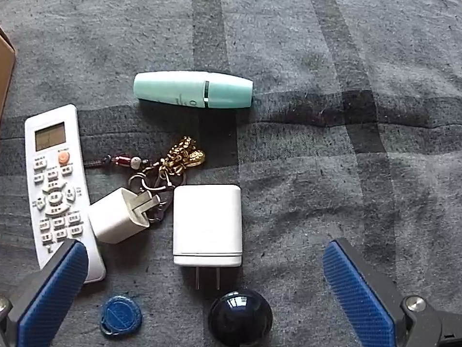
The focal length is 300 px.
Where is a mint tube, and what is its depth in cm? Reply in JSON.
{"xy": [194, 90], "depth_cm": 20.4}
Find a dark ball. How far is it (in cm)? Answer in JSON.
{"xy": [240, 317], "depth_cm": 14.3}
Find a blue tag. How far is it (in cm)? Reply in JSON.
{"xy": [120, 315], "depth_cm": 17.0}
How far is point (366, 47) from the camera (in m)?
0.23
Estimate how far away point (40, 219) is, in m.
0.18
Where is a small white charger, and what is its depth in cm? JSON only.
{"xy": [119, 214], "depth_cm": 17.5}
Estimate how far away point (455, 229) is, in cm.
17.3
